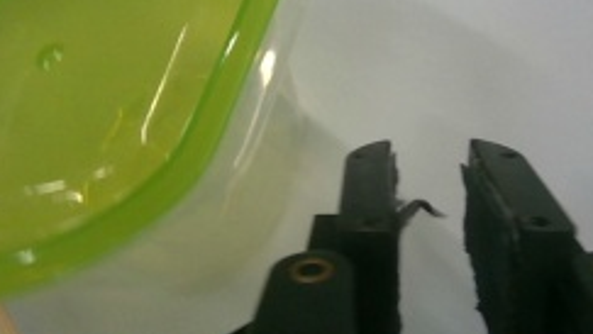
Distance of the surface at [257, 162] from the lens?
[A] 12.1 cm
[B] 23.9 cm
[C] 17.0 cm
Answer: [C] 17.0 cm
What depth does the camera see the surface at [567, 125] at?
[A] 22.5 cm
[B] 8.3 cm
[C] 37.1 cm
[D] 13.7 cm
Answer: [D] 13.7 cm
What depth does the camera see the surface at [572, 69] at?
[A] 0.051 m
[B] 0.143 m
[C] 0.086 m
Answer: [B] 0.143 m
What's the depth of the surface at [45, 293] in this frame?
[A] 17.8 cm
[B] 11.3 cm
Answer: [A] 17.8 cm
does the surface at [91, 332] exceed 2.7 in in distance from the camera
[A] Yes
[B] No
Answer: [A] Yes
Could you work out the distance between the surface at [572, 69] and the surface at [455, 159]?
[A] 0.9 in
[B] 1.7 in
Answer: [B] 1.7 in
